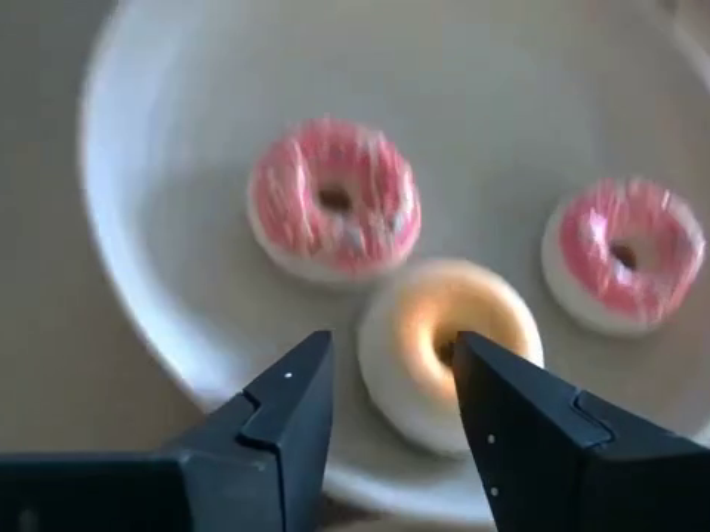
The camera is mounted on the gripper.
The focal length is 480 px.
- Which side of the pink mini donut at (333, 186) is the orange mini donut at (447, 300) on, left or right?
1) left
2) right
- 2
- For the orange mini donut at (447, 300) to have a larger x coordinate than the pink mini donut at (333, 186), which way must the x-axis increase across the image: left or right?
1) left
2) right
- 2
